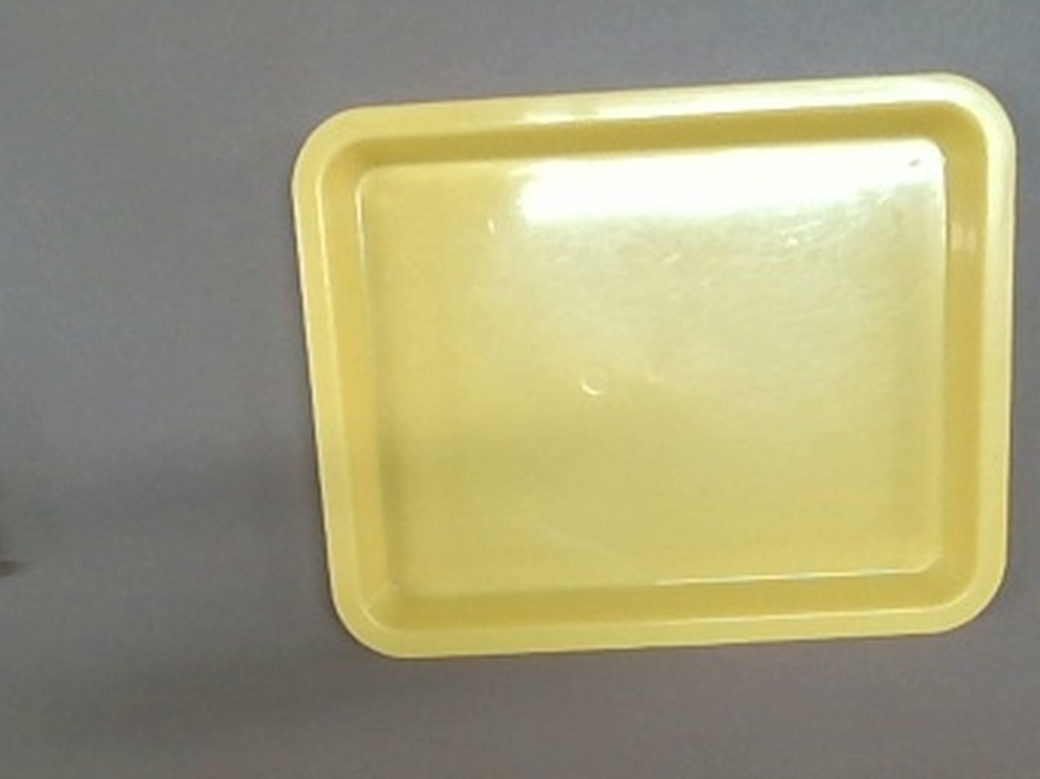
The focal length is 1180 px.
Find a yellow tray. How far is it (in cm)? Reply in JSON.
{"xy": [665, 350], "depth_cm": 58.0}
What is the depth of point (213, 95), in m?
0.560
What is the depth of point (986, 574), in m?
0.575
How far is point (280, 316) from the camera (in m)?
0.581
